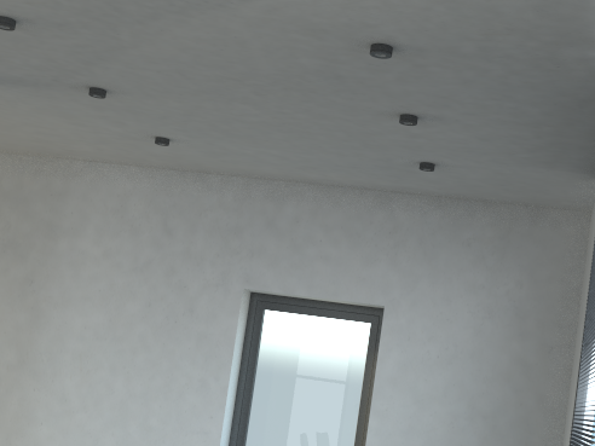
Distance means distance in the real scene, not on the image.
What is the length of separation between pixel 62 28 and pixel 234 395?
10.4ft

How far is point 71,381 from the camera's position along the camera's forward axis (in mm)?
6834

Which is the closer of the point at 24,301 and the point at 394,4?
the point at 394,4

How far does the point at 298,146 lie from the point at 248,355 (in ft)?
5.56

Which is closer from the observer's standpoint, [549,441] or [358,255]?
[549,441]

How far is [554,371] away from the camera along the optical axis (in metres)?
6.23

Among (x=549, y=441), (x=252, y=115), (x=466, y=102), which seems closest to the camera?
(x=466, y=102)

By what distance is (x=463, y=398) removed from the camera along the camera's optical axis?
6.31m

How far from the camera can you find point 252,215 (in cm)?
677

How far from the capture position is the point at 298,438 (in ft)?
21.9

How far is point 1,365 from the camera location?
22.8 feet

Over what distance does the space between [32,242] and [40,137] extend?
88cm

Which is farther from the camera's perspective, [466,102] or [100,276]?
[100,276]

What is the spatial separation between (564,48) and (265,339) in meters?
3.62

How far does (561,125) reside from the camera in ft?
15.0

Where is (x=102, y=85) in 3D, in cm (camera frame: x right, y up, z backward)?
(-90, 63, -504)

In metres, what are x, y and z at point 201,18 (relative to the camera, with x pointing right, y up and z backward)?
(-0.34, 0.72, -3.89)

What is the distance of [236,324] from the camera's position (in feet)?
21.9

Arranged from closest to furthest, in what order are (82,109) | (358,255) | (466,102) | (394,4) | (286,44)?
1. (394,4)
2. (286,44)
3. (466,102)
4. (82,109)
5. (358,255)

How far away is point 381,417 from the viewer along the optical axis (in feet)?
21.0

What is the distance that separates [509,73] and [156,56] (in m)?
1.43

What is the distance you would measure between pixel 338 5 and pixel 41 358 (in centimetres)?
411

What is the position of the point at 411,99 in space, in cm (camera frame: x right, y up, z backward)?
(48, 51, -452)
